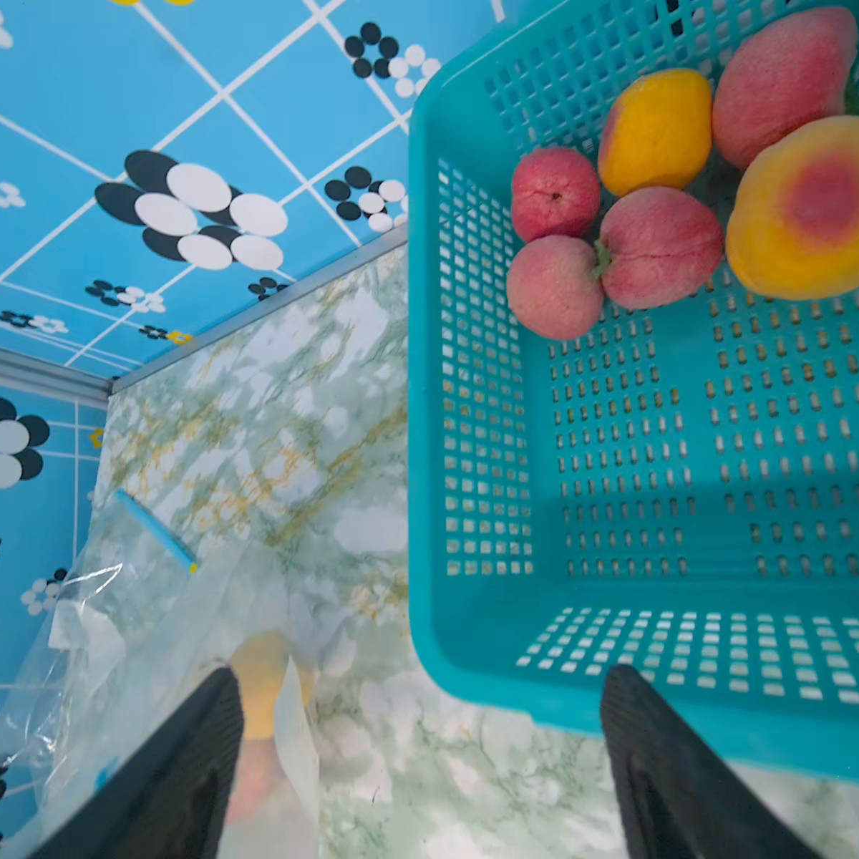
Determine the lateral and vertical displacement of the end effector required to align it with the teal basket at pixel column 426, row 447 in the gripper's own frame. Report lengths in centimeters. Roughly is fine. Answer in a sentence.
The alignment correction needed for the teal basket at pixel column 426, row 447 in the gripper frame is 1 centimeter right and 4 centimeters down.
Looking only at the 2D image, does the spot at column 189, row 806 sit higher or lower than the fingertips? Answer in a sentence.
In the 2D image, the spot at column 189, row 806 appears lower than the fingertips.
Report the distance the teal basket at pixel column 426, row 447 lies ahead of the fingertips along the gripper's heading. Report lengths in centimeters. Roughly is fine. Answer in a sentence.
Moving straight along its axis, the tool tip reaches the level of the teal basket at pixel column 426, row 447 after 16 centimeters.
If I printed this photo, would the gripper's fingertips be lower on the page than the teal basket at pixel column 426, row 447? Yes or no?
Yes.
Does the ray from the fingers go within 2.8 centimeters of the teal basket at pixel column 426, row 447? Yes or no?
No
